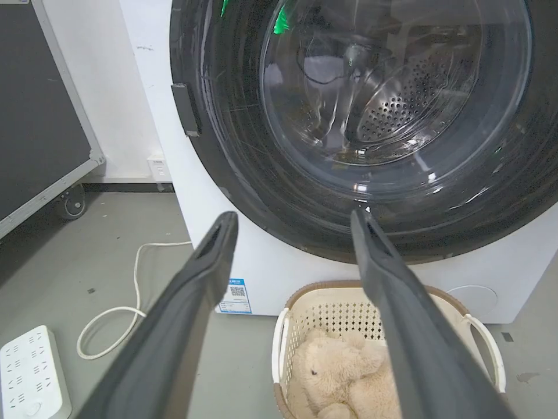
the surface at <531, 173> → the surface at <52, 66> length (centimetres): 125
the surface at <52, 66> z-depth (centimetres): 91
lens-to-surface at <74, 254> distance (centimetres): 92
